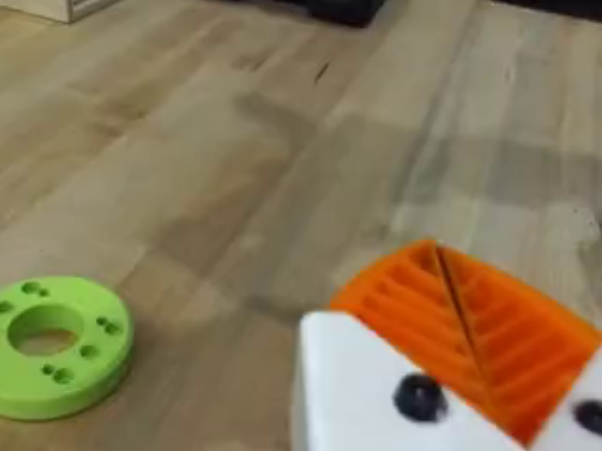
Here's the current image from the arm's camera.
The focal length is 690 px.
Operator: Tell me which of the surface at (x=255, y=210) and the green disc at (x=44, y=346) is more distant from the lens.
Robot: The surface at (x=255, y=210) is the more distant one.
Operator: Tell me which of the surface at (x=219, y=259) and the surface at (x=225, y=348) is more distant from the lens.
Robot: The surface at (x=219, y=259) is the more distant one.
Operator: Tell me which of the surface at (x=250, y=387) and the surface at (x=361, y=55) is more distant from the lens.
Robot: The surface at (x=361, y=55) is the more distant one.
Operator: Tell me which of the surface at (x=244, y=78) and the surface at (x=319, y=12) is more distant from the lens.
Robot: The surface at (x=319, y=12) is the more distant one.
